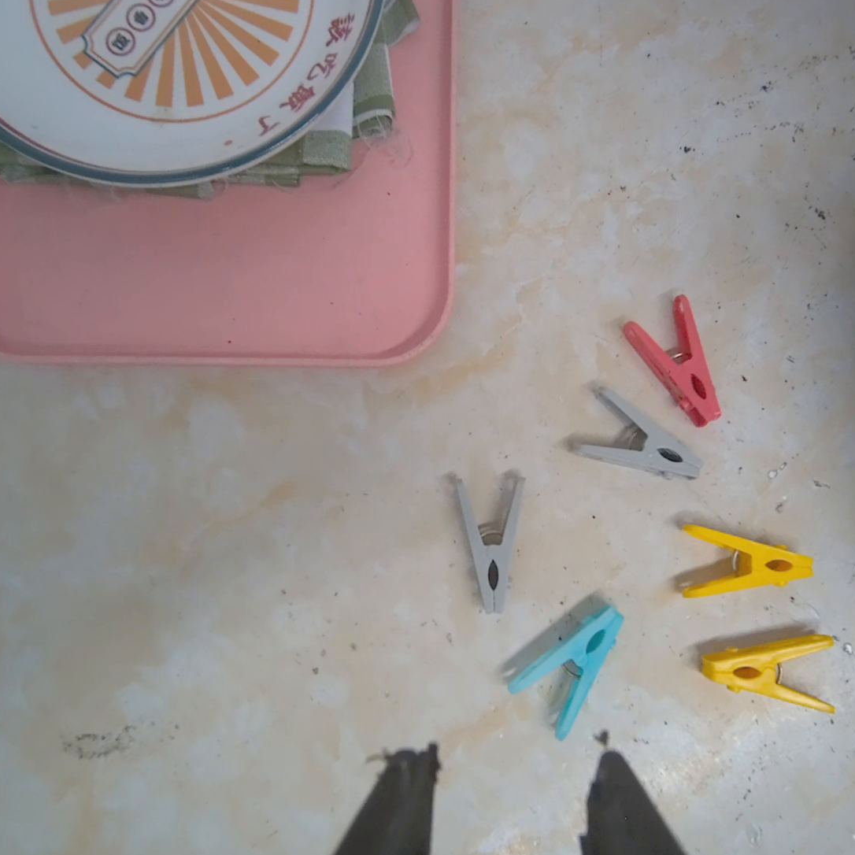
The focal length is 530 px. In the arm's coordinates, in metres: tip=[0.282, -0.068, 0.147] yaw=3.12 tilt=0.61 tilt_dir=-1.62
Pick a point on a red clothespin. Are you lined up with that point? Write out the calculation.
Red clothespin: pixel (686, 374)
Where the gripper would land if it went straight down: (484, 634)
Gap right in the picture ≈ 0.090 m
Gap up in the picture ≈ 0.106 m
Picture right, in the arm's axes = (cos(yaw), sin(yaw)) = (cos(3.12), sin(3.12)) = (-1.000, 0.022)
Picture up, in the arm's axes = (-sin(yaw), cos(yaw)) = (-0.022, -1.000)
Move = gap right × picture right + gap up × picture up = 0.090 × (-1.000, 0.022) + 0.106 × (-0.022, -1.000) = (-0.092, -0.104) m
New position = tip + move = (0.282, -0.068) + (-0.092, -0.104) = (0.190, -0.172) m
Distance to move = √((-0.092)² + (-0.104)²) = 0.139 m
Lined up (within 0.02 m)? 0.139 ≥ 0.02, so no
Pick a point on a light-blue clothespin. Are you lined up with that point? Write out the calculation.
Light-blue clothespin: pixel (581, 649)
Where the gripper would land if it went straight down: (484, 634)
Gap right in the picture ≈ 0.040 m
Gap up in the picture ≈ -0.004 m
Picture right, in the arm's axes = (cos(yaw), sin(yaw)) = (cos(3.12), sin(3.12)) = (-1.000, 0.022)
Picture up, in the arm's axes = (-sin(yaw), cos(yaw)) = (-0.022, -1.000)
Move = gap right × picture right + gap up × picture up = 0.040 × (-1.000, 0.022) + (-0.004) × (-0.022, -1.000) = (-0.040, 0.005) m
New position = tip + move = (0.282, -0.068) + (-0.040, 0.005) = (0.242, -0.063) m
Distance to move = √((-0.040)² + 0.005²) = 0.040 m
Lined up (within 0.02 m)? 0.040 ≥ 0.02, so no
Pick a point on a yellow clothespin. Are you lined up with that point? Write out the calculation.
Yellow clothespin: pixel (744, 669)
Where the gripper would land if it went straight down: (484, 634)
Gap right in the picture ≈ 0.111 m
Gap up in the picture ≈ -0.014 m
Picture right, in the arm's axes = (cos(yaw), sin(yaw)) = (cos(3.12), sin(3.12)) = (-1.000, 0.022)
Picture up, in the arm's axes = (-sin(yaw), cos(yaw)) = (-0.022, -1.000)
Move = gap right × picture right + gap up × picture up = 0.111 × (-1.000, 0.022) + (-0.014) × (-0.022, -1.000) = (-0.111, 0.016) m
New position = tip + move = (0.282, -0.068) + (-0.111, 0.016) = (0.171, -0.052) m
Distance to move = √((-0.111)² + 0.016²) = 0.112 m
Lined up (within 0.02 m)? 0.112 ≥ 0.02, so no
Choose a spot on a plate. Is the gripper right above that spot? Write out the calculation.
Plate: pixel (146, 75)
Where the gripper would land if it went straight down: (484, 634)
Gap right in the picture ≈ -0.151 m
Gap up in the picture ≈ 0.230 m
Picture right, in the arm's axes = (cos(yaw), sin(yaw)) = (cos(3.12), sin(3.12)) = (-1.000, 0.022)
Picture up, in the arm's axes = (-sin(yaw), cos(yaw)) = (-0.022, -1.000)
Move = gap right × picture right + gap up × picture up = -0.151 × (-1.000, 0.022) + 0.230 × (-0.022, -1.000) = (0.146, -0.233) m
New position = tip + move = (0.282, -0.068) + (0.146, -0.233) = (0.428, -0.301) m
Distance to move = √(0.146² + (-0.233)²) = 0.275 m
Lined up (within 0.02 m)? 0.275 ≥ 0.02, so no
